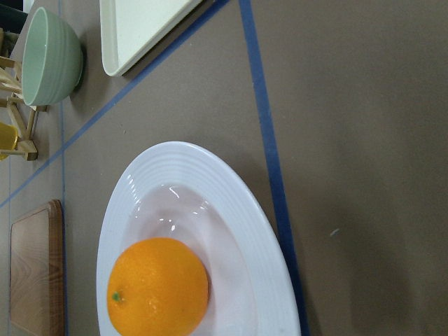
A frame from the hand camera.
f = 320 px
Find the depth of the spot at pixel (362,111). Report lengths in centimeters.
The camera is 16.4 cm from the spot at pixel (362,111).
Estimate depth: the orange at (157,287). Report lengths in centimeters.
Close to 20.3 cm.
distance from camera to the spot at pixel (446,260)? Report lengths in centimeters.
13.4 cm.
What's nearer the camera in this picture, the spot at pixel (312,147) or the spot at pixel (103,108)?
The spot at pixel (312,147) is closer to the camera.
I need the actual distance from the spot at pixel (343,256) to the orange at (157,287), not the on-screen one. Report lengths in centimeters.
Roughly 11.3 cm in a straight line.
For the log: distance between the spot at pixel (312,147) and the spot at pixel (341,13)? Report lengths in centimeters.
7.4 cm or so.
